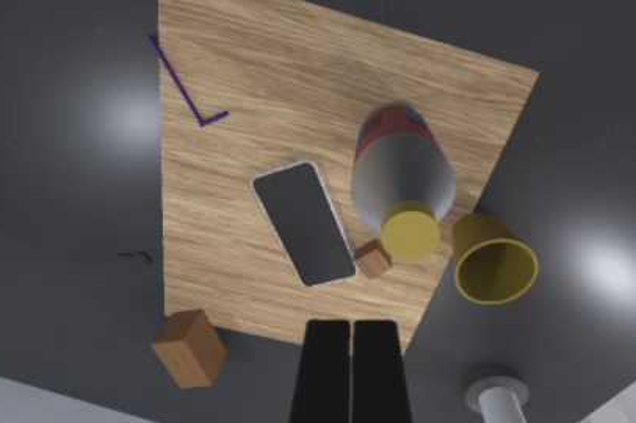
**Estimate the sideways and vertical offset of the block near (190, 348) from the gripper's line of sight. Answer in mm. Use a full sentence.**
To aim the arm at the block near (190, 348), jog it 204 mm left and 249 mm down.

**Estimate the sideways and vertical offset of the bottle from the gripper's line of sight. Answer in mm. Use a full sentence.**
To aim the arm at the bottle, jog it 27 mm right and 13 mm up.

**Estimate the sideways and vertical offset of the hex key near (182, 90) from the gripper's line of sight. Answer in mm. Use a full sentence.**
To aim the arm at the hex key near (182, 90), jog it 163 mm left and 50 mm up.

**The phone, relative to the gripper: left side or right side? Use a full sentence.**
To grasp the phone, the jaws have to slide left.

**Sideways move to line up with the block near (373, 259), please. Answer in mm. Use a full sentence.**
The arm's lateral step to align the jaws with the block near (373, 259) is 22 mm right.

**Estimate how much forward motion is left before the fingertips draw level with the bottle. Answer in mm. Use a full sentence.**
The remaining forward travel before the fingers are even with the bottle is 112 mm.

